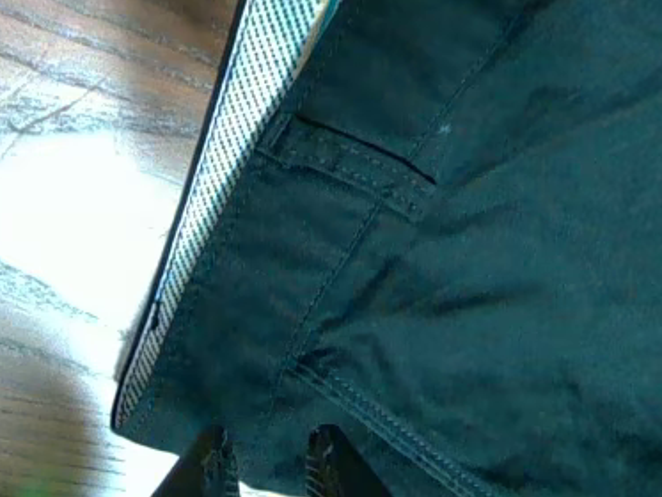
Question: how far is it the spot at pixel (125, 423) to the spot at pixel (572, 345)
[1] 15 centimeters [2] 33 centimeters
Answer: [1] 15 centimeters

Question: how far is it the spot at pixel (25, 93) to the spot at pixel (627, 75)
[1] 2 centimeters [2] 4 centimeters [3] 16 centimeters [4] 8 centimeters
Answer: [3] 16 centimeters

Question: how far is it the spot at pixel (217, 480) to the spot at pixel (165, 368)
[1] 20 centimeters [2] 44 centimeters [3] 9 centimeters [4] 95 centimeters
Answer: [3] 9 centimeters

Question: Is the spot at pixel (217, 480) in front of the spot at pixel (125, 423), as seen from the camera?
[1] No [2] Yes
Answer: [2] Yes

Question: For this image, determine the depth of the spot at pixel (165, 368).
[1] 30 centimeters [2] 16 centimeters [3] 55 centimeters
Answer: [2] 16 centimeters

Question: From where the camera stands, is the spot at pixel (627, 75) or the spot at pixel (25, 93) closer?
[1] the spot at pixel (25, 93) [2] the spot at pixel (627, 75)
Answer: [1] the spot at pixel (25, 93)

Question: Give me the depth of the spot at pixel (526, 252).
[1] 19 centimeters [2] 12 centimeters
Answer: [1] 19 centimeters

